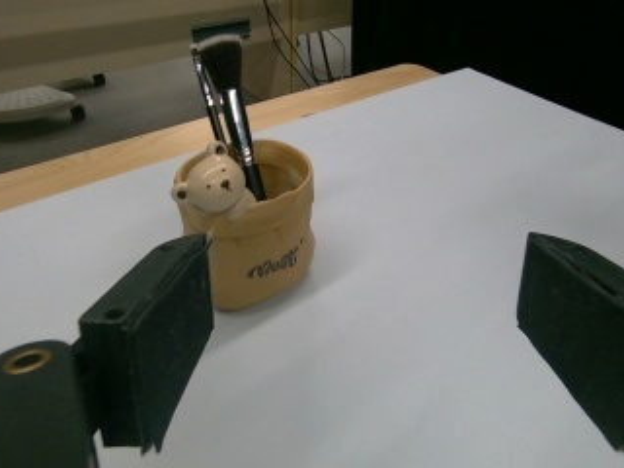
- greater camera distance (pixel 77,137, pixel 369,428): pixel 77,137
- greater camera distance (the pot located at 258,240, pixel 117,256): pixel 117,256
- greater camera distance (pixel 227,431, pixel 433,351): pixel 433,351
